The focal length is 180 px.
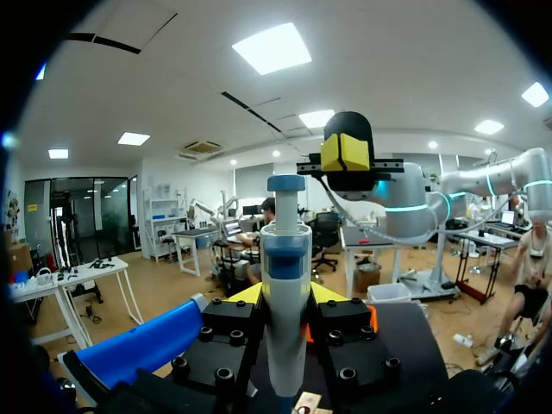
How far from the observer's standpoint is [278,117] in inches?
110.59

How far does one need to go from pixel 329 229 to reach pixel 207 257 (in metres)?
2.791

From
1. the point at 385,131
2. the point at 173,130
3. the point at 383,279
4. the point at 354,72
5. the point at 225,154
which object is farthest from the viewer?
the point at 225,154

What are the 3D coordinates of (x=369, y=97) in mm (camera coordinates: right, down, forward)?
(1212, -1683, 2014)

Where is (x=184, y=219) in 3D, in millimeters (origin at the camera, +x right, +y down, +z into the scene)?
(-2733, 104, 4464)

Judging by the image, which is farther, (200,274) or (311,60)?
(200,274)

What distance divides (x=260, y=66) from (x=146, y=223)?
437.2 cm

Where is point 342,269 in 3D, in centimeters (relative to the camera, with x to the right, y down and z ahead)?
(99.7, 92.3, 294.0)

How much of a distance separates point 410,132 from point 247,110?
317.9 cm

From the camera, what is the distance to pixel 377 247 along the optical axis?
1585 millimetres

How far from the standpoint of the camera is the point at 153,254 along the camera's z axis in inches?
146.61

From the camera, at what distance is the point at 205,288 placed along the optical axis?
7.777 feet

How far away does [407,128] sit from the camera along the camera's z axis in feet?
9.216

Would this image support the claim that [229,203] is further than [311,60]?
Yes

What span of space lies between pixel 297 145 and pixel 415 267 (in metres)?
3.613

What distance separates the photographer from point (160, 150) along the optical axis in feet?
11.283

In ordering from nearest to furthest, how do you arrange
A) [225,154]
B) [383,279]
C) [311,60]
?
[311,60], [383,279], [225,154]

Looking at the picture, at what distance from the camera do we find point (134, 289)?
6.525ft

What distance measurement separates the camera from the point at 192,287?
2.378 m

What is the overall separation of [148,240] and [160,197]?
3.751 ft

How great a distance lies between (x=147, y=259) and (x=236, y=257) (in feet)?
9.099

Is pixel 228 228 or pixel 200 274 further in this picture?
pixel 200 274

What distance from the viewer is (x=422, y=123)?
2445 millimetres
